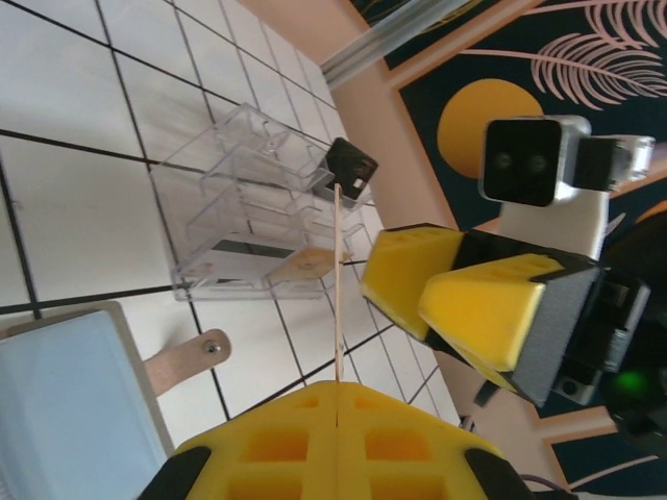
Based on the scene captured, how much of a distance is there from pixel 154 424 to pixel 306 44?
70.1cm

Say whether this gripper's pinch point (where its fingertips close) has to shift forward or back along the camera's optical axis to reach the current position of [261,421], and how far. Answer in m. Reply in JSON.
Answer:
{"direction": "back", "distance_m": 0.022}

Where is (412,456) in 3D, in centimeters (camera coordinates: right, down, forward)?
(1.4, 3.6, 7.2)

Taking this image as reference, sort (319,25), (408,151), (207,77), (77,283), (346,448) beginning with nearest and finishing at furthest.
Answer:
(346,448), (77,283), (207,77), (319,25), (408,151)

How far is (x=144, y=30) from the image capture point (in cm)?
36.5

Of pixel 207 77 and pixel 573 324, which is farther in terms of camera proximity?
pixel 207 77

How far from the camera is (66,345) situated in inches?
7.82

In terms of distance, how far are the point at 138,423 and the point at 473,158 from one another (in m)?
0.688

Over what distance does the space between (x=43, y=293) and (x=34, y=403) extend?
0.057 metres

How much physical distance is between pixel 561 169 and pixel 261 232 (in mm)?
191

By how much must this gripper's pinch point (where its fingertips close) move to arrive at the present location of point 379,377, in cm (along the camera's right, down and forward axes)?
(5.7, 11.8, 40.5)

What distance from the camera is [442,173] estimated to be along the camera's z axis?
2.514ft

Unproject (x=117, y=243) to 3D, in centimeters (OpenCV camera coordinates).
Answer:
(-13.5, -0.6, 25.8)

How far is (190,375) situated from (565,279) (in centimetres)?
21.3

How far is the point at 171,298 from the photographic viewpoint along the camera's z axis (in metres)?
0.278

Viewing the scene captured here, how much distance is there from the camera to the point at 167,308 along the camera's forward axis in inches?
10.70

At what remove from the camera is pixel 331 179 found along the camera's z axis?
0.358m

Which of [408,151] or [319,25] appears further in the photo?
[408,151]

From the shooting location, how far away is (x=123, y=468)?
0.201 meters

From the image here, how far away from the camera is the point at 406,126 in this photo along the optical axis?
0.795 meters

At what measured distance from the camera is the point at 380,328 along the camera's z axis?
1.819 ft

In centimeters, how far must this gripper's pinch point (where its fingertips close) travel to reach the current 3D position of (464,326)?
6.9

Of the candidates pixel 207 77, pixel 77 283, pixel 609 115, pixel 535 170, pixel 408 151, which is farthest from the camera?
pixel 408 151

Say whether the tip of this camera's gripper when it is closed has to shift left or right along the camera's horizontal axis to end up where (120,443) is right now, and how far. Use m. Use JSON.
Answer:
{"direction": "left", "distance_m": 0.107}

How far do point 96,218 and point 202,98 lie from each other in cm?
20.0

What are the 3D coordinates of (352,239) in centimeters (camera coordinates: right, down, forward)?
(3.1, -1.9, 59.2)
